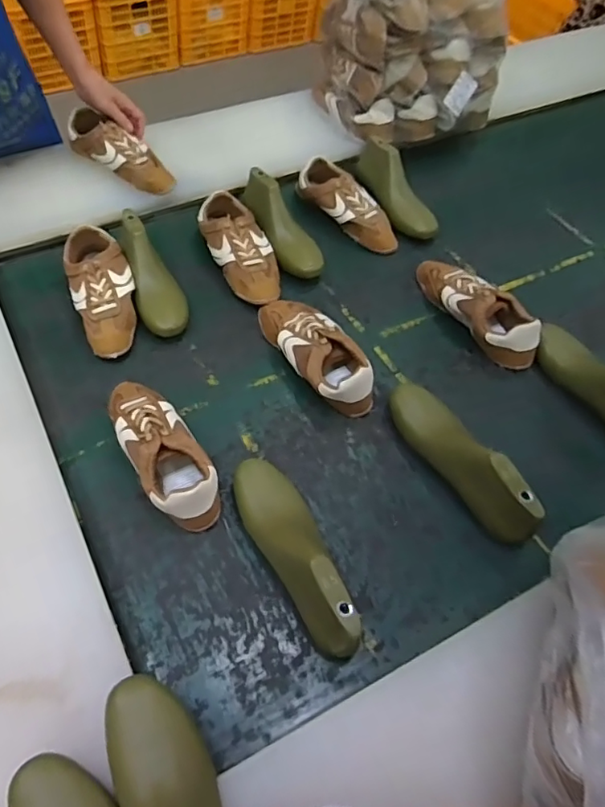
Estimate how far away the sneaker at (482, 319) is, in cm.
89.2
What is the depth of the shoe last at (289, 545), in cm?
63.4
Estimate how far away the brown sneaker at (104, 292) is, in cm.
85.9
